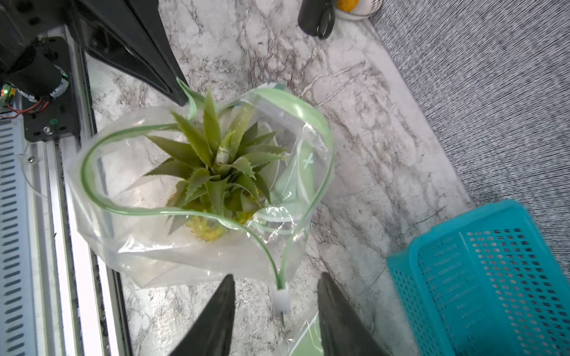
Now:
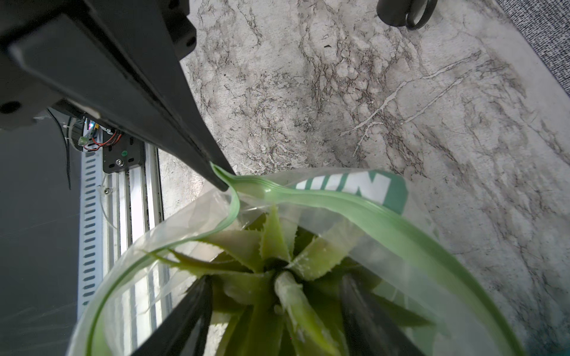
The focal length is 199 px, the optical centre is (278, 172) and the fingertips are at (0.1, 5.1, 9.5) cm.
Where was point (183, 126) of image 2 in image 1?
[159, 49]
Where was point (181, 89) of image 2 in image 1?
[159, 26]
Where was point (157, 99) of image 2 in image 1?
[145, 30]
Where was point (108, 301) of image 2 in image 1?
[93, 153]
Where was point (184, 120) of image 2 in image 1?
[161, 47]
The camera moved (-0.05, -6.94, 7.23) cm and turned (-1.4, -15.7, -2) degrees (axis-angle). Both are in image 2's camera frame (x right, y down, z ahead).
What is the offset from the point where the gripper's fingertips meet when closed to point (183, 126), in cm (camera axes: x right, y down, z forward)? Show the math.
Match in image 1: (159, 49)
Lens distortion: small, but non-square pixels can throw off triangulation
Depth by eye ~ 8.8 cm
Right of the camera = (x - centre x) * depth / focal length = (183 - 278) * 8.8 / 199 = -4.2 cm
Down from the camera = (y - centre y) * depth / focal length = (126 - 172) * 8.8 / 199 = -2.0 cm
Offset = (right, down, depth) - fingertips = (-4.2, -2.0, 8.8) - (0.1, 5.1, 9.5) = (-4.3, -7.1, -0.7) cm
Between the fingers? no
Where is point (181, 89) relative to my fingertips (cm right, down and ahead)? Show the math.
Match in image 1: (159, 26)
Lens distortion: small, but non-square pixels can throw off triangulation
Depth by eye ~ 8.5 cm
Right of the camera ~ -4.1 cm
Down from the camera ~ -3.3 cm
Offset = (right, down, depth) - fingertips = (-4.1, -3.3, 8.5) - (0.1, 5.1, 9.5) = (-4.2, -8.4, -1.0) cm
Between the fingers? no
